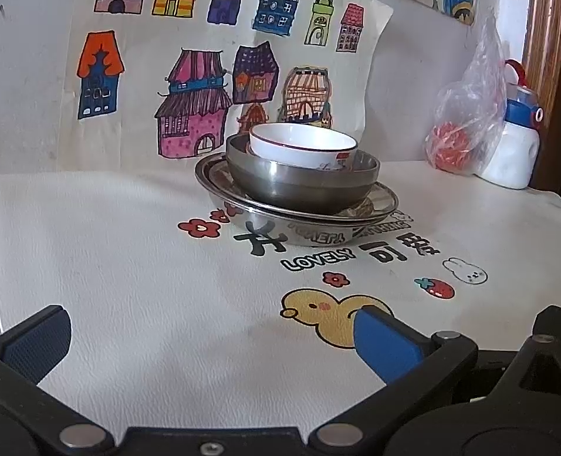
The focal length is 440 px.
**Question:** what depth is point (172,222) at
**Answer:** 324 millimeters

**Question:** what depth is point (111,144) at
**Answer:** 385 millimeters

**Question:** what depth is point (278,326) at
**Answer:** 239 millimeters

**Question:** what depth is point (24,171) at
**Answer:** 346 millimeters

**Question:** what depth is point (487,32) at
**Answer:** 573 millimeters

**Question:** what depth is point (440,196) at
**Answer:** 517 millimeters

